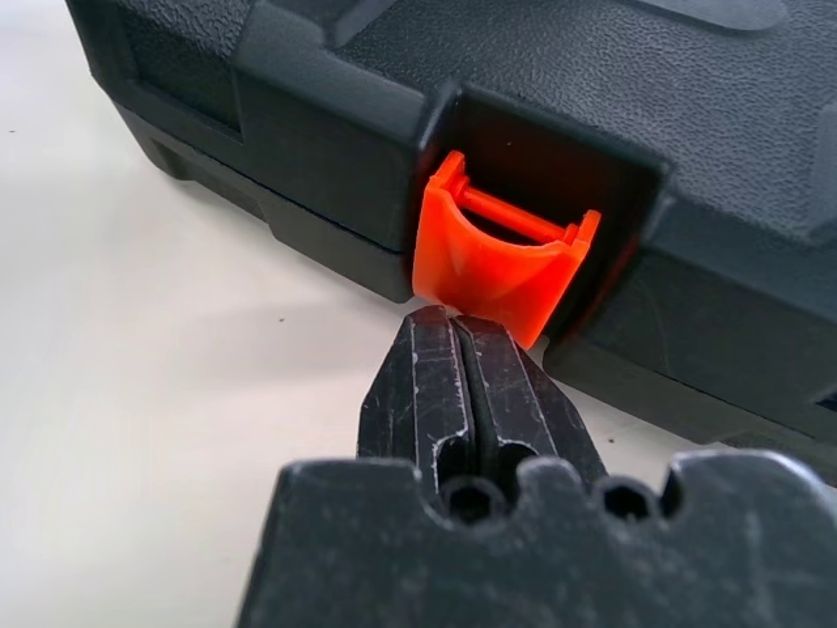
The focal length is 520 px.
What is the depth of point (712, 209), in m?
0.07
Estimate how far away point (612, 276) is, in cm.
8.2
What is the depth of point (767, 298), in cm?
7.0
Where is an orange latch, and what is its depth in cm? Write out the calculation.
Location: (504, 262)
Endpoints: (421, 210), (569, 284)
Apparent span = √((569 − 421)² + (284 − 210)²) = 165 px
Physical span ≈ 2.7 cm
Distance = focal length × physical span / apparent span = 520 × 2.7 / 165 = 8.5 cm
